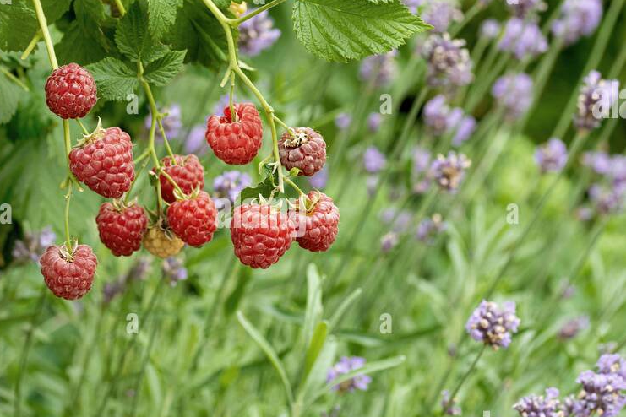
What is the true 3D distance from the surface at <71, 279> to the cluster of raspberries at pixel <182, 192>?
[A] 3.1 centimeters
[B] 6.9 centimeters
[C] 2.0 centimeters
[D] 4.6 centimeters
D
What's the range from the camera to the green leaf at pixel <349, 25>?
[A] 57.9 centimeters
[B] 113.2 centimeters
A
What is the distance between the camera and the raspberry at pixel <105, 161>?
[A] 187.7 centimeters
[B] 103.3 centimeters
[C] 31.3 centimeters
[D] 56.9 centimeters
D
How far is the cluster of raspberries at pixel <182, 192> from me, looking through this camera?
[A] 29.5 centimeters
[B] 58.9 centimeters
B
